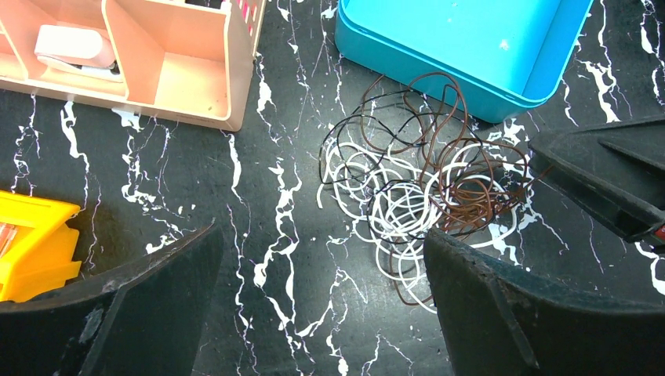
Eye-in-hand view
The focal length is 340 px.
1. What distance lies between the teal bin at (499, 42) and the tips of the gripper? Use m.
From the end effector fingertips to the teal bin at (499, 42) it is 0.28 m.
